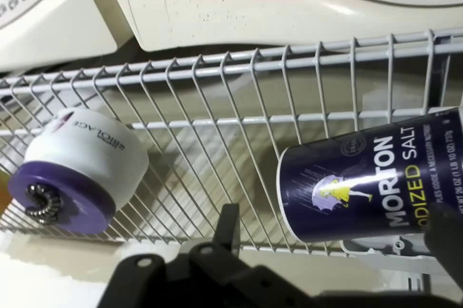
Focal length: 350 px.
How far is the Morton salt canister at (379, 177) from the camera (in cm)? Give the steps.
Physical size ≈ 7.6 cm
Endpoints: (370, 128), (390, 234)
Apparent size = sqrt((390 - 370)^2 + (234 - 128)^2) = 108 px
Depth = focal length * physical size / apparent size = 350 * 7.6 / 108 = 24.6 cm
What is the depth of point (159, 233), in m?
0.55
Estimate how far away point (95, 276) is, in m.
0.59
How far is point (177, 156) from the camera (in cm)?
37.6
